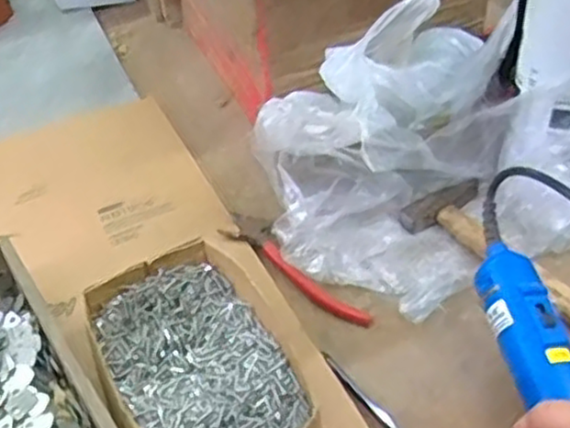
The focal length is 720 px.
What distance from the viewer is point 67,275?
57.5 centimetres

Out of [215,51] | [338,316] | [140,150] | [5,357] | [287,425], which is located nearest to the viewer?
[287,425]

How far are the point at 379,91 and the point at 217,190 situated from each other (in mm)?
169

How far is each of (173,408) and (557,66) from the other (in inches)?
13.80

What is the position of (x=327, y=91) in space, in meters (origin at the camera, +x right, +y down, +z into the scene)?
(0.036, -0.104, 0.614)

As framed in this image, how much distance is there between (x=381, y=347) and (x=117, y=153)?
1.050 ft

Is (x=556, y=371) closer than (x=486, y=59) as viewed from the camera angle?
Yes

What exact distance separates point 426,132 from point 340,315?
0.169m

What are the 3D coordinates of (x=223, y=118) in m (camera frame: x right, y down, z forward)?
(-0.064, -0.098, 0.740)

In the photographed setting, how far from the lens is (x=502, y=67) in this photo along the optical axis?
1.958 ft

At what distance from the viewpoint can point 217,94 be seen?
772 millimetres

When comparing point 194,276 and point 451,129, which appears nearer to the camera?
point 194,276

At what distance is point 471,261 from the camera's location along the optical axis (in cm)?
57.1

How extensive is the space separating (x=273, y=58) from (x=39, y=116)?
0.909 ft

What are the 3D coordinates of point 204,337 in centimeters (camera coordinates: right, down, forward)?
(-5.6, 8.5, 49.8)

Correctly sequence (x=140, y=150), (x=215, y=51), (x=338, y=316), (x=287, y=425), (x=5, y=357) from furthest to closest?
1. (x=215, y=51)
2. (x=140, y=150)
3. (x=338, y=316)
4. (x=5, y=357)
5. (x=287, y=425)

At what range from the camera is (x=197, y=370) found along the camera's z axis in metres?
0.478

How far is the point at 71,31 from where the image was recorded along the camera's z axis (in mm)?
870

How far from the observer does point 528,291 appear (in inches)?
17.90

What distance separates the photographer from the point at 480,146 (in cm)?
60.7

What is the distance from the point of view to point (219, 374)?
1.509ft

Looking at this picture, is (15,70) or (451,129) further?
(15,70)

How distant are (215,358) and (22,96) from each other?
44.1 cm
